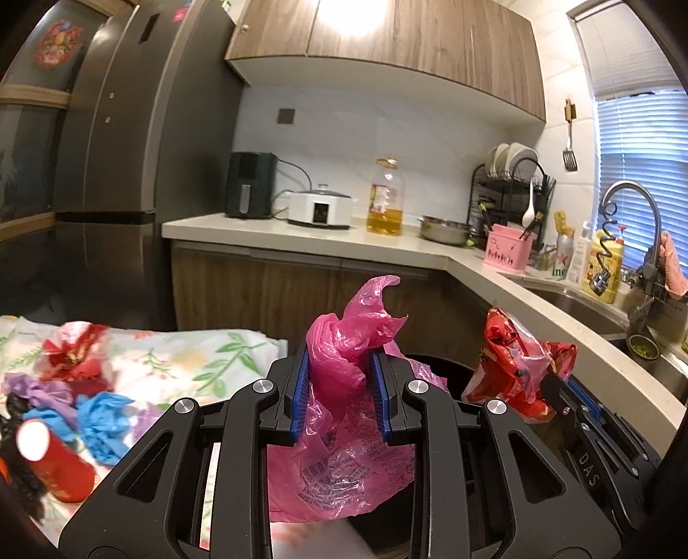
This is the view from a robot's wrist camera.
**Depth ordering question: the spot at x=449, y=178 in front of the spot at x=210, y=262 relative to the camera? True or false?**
false

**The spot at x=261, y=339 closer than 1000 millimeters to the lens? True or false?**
true

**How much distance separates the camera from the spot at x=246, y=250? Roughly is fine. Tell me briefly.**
About 806 millimeters.

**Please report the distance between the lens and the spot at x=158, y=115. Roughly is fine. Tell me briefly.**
About 563 millimeters.

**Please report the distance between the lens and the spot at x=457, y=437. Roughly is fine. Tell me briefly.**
Around 51 millimeters.

